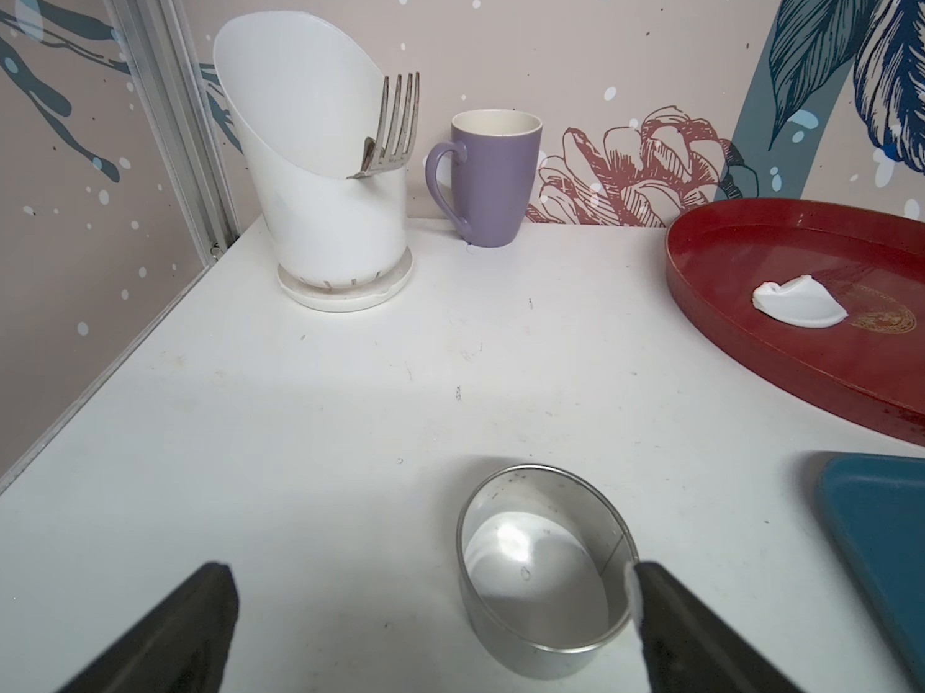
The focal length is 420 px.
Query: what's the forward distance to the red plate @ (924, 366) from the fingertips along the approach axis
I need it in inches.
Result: About 7.3 in.
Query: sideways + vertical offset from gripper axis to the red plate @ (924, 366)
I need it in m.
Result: 0.336 m to the right and 0.056 m down.
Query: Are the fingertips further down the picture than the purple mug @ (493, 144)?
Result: Yes.
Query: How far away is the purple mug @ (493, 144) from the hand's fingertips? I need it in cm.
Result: About 32.7 cm.
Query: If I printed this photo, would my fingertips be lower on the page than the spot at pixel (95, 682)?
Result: No.
